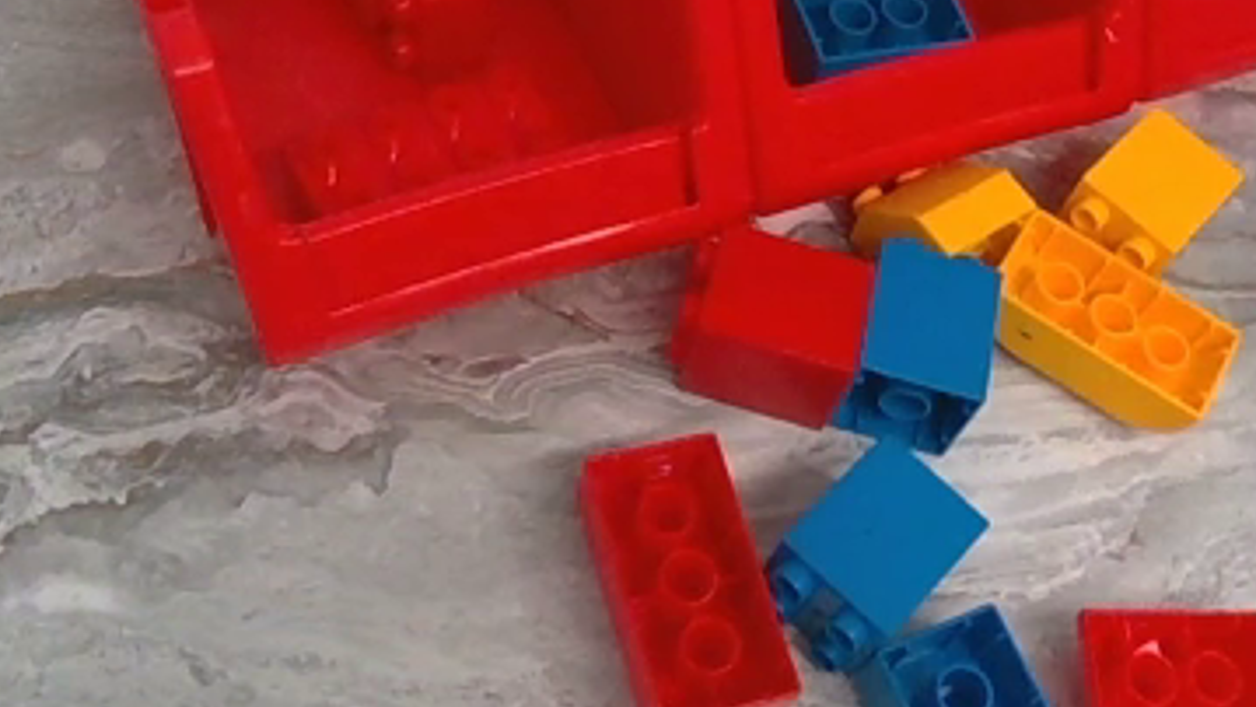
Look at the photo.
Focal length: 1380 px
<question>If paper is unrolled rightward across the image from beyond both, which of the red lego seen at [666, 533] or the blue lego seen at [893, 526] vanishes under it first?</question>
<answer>The red lego</answer>
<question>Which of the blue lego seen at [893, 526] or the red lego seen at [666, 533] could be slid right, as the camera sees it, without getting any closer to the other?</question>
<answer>The blue lego</answer>
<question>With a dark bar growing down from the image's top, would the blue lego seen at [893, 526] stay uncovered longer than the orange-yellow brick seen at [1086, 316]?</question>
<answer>Yes</answer>
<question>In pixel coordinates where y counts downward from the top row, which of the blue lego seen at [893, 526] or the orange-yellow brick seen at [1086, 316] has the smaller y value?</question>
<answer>The orange-yellow brick</answer>
